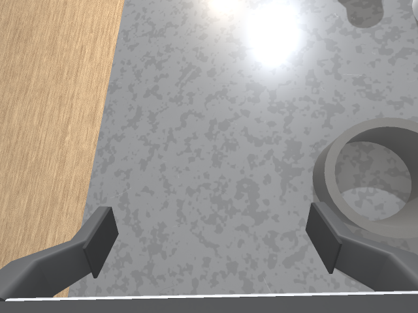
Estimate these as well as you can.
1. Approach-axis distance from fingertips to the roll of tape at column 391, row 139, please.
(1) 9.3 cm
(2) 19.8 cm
1
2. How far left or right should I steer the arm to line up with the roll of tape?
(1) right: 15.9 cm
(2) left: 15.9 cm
1
